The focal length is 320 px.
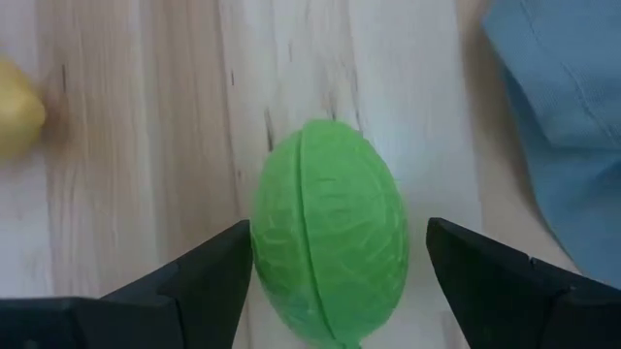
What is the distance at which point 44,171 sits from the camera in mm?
128

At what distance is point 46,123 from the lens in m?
0.129

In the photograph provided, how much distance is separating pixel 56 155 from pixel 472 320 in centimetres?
16.1

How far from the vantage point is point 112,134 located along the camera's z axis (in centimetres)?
12.8

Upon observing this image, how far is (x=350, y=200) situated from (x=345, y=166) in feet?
0.033

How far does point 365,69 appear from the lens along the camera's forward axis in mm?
128

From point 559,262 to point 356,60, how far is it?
11.5 cm

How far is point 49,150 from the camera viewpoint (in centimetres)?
12.8

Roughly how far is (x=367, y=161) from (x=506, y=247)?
0.140 ft

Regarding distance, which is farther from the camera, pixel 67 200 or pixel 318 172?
pixel 67 200

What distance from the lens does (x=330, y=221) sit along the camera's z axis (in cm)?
8.5

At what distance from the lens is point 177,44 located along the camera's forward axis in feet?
0.427

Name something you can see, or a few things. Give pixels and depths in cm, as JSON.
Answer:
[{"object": "round green toy cabbage", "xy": [330, 228], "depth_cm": 8.5}]

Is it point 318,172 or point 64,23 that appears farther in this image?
point 64,23

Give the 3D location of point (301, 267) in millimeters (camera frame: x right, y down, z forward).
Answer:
(-3, 24, 85)

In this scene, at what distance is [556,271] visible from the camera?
0.066 m

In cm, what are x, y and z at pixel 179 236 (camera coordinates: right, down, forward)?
(-5.3, 2.4, 12.6)
